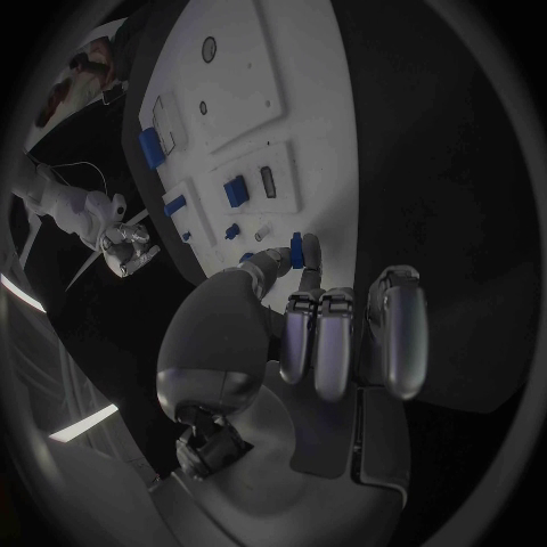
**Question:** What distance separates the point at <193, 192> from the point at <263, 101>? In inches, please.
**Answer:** Roughly 7.0 inches.

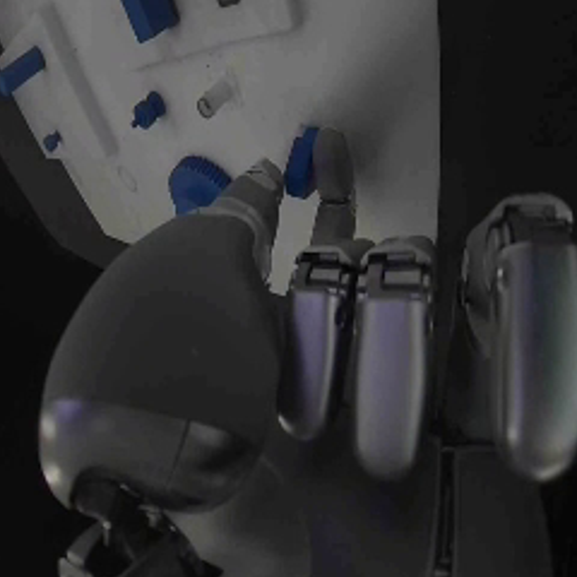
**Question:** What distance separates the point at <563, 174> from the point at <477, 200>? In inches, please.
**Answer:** Roughly 1.6 inches.

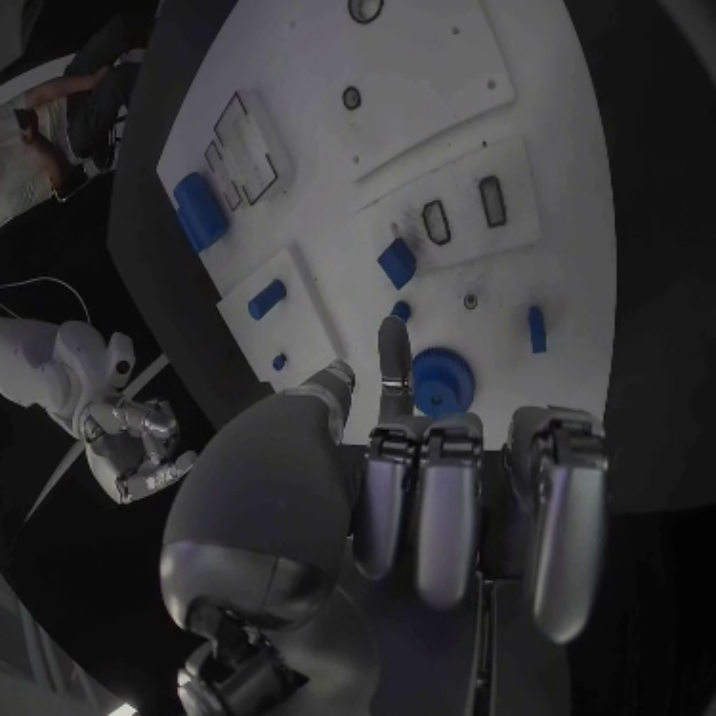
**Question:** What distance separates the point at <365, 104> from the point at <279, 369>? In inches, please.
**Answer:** Roughly 8.8 inches.

